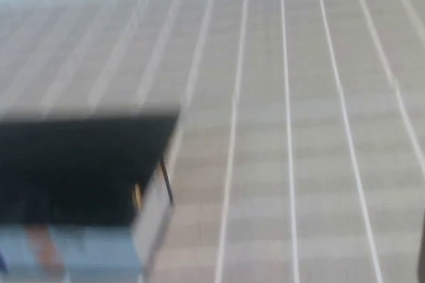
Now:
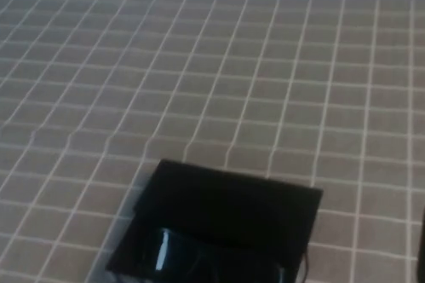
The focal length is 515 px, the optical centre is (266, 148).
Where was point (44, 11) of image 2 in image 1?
out of view
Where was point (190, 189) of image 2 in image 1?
[18, 132]
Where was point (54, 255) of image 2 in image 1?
out of view
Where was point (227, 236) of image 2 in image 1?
[61, 164]
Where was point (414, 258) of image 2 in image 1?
[300, 161]
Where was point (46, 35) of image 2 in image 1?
out of view
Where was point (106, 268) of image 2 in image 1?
out of view
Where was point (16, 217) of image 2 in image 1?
out of view
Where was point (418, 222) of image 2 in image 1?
[302, 130]
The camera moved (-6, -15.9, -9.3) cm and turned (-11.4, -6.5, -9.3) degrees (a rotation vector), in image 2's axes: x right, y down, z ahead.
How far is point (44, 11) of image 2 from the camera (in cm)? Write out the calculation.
Match in image 1: out of view, so can't triangulate
Depth by eye ≈ 81.9 cm
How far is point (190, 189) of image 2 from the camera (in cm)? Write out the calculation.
Match in image 1: (18, 132)
Lens distortion: small
With the camera's turn undone = (18, 132) rotated by (11.4, 6.5, 9.3) degrees = (94, -4)
Disparity in y = -4 - 189 = -193 px
Pixels from centre = -4 - 148 = -152 px
Depth = (focal length * move down - pixels from centre * move ahead) / disparity = (515 * (-15.9) - (-152) * (-9.3)) / (-193) = (-8188.5 - 1413.6) / (-193) = -9602.1 / (-193) = 49.8 cm
